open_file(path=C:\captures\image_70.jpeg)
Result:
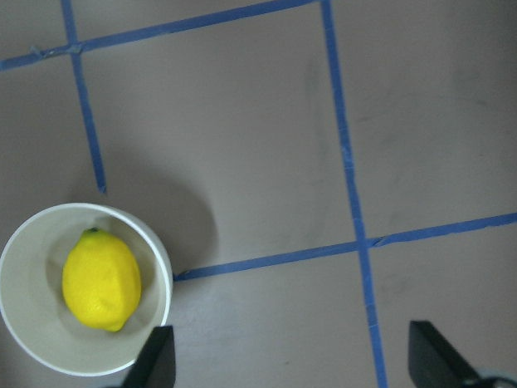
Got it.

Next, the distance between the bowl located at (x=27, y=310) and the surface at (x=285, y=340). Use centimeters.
24.3
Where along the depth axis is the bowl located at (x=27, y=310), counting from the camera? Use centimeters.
34.7
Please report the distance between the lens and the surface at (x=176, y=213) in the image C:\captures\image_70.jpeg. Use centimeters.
38.6
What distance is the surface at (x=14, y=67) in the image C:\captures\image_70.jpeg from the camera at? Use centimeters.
37.7
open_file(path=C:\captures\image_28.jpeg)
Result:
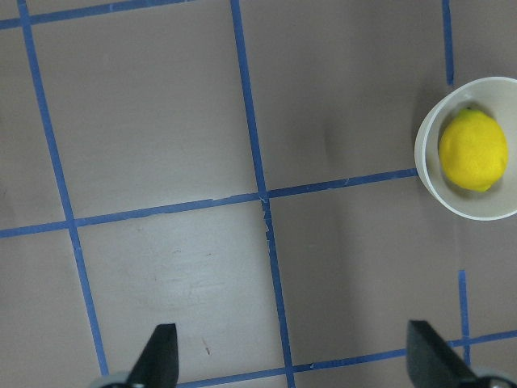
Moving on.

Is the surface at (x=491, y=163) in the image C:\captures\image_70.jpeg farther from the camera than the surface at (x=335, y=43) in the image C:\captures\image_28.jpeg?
no
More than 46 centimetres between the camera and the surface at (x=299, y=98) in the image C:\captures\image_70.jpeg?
no
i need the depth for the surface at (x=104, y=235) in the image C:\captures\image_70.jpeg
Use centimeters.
35.3
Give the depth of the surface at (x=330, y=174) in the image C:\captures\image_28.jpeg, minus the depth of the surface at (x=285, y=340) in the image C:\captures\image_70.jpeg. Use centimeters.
6.8
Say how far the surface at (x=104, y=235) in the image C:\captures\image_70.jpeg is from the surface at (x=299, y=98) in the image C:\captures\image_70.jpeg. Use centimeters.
22.1
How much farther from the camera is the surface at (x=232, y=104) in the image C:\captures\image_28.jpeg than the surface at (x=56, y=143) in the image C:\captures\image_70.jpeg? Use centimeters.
6.1
